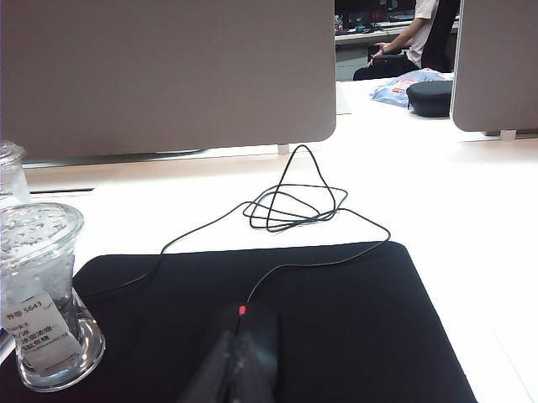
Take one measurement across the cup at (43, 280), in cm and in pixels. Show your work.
Real size ≈ 14.0 cm
Edges: (29, 204), (63, 388)
Size in pixels = √((63 - 29)² + (388 - 204)²) = 187 px
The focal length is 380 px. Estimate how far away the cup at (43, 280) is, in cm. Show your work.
Distance from the camera = focal length · real size / size in pixels = 380 · 14.0 / 187 = 28.4 cm
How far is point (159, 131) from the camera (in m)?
0.728
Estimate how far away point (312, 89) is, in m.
0.664
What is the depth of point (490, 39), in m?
0.607
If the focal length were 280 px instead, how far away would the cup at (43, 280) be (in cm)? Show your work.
Distance from the camera = focal length · real size / size in pixels = 280 · 14.0 / 187 = 21.0 cm
